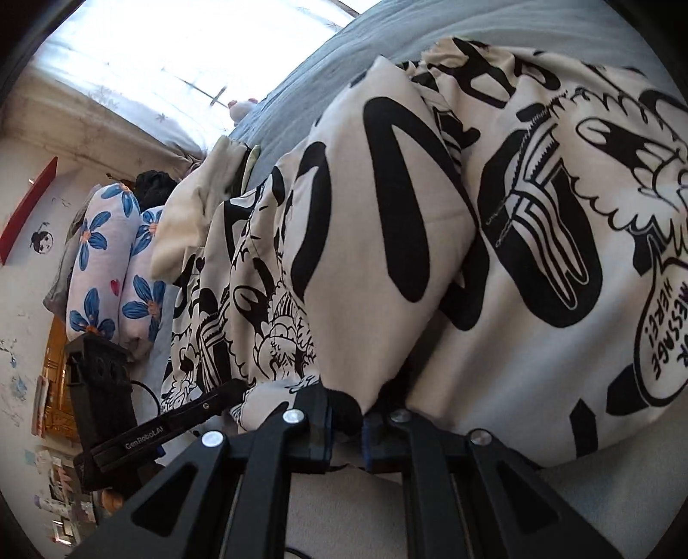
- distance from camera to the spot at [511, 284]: 8.8 centimeters.
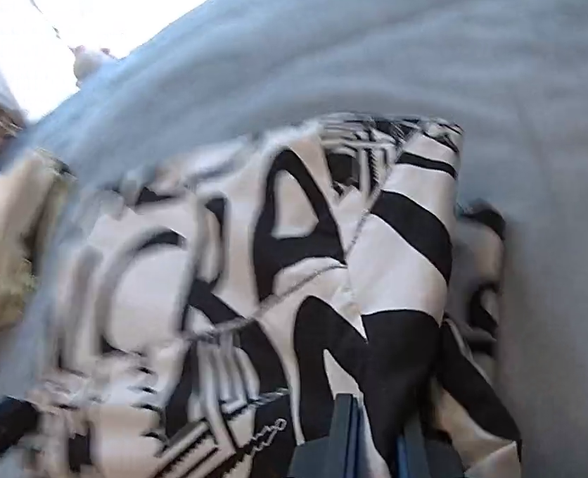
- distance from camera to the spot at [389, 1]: 47.3 centimeters.
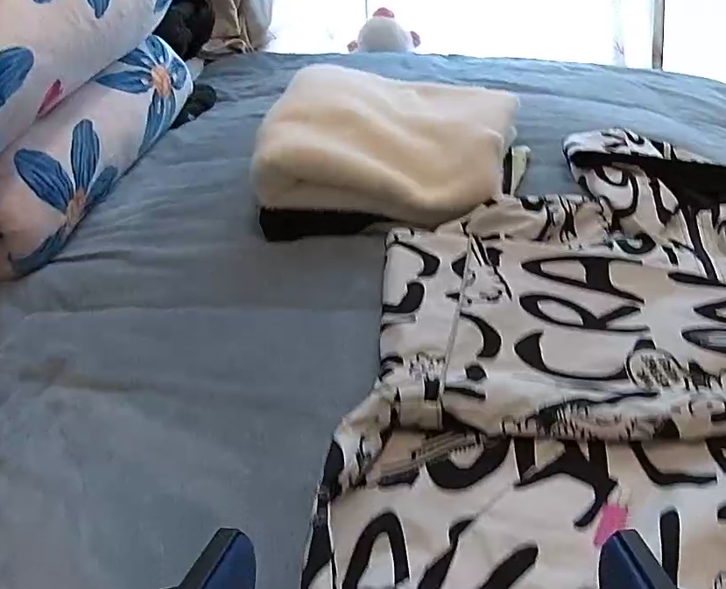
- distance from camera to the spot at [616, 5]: 113.0 centimeters.
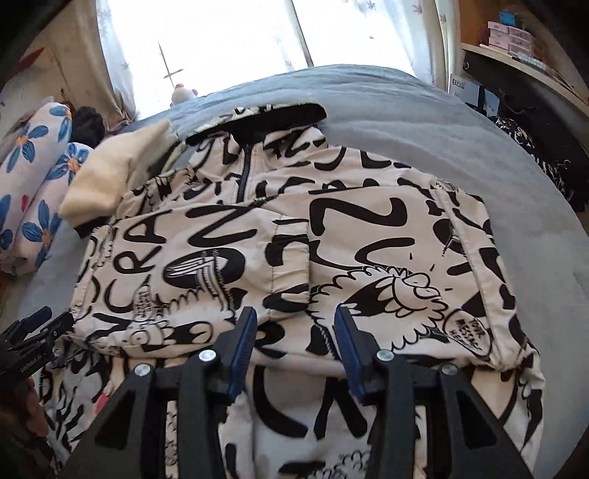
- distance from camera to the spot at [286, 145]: 34.6 centimeters.
